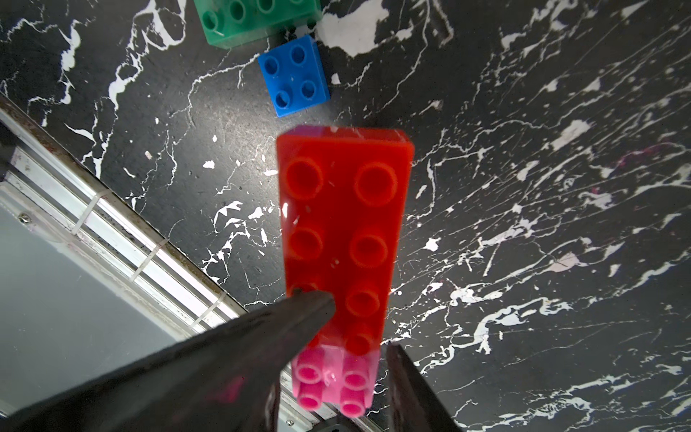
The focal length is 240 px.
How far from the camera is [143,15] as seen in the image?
0.490 feet

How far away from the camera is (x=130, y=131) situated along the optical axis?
0.182 meters

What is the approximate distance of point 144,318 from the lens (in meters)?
0.268

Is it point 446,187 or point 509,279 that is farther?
point 509,279

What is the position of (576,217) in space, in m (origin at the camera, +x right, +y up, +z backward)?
(0.171, 0.001, -0.171)

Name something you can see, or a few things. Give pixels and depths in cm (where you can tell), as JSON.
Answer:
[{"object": "longer green brick", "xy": [258, 18], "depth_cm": 12.7}, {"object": "square blue brick", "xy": [295, 74], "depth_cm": 13.7}, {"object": "part-built spoon", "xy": [342, 238]}]

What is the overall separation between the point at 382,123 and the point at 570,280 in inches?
7.52

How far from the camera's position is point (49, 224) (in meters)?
0.226

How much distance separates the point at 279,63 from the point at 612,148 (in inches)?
8.21

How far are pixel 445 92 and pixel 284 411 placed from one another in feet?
1.225

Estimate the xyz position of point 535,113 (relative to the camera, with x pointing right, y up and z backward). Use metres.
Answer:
(0.123, 0.060, -0.148)

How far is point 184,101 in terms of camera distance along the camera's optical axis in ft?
0.552

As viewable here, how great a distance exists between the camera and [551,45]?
0.438 feet

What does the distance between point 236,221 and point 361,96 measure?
13.4 cm

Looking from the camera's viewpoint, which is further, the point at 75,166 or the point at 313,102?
the point at 75,166

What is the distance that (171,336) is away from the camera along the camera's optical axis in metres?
0.275

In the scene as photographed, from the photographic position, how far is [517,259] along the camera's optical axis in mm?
189

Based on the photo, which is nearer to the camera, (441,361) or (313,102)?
(313,102)
